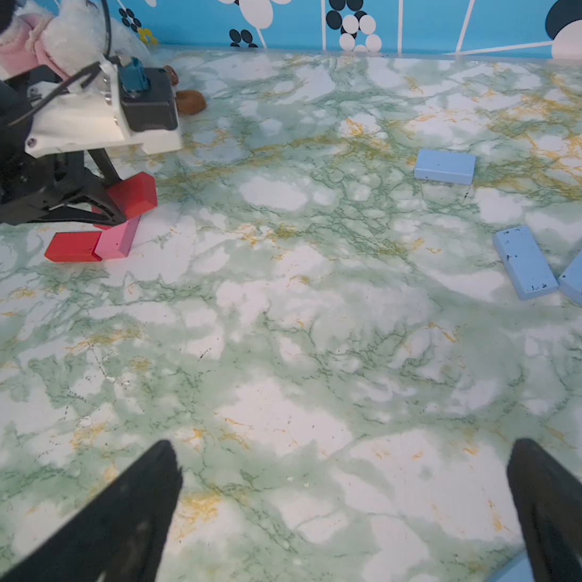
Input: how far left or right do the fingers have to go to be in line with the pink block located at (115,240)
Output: 24.1 cm to the left
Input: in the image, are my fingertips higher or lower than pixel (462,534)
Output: higher
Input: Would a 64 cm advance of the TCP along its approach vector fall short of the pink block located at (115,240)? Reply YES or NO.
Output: NO
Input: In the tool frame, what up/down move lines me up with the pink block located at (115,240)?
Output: 6.9 cm down
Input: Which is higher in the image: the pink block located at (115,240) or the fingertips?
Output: the pink block located at (115,240)
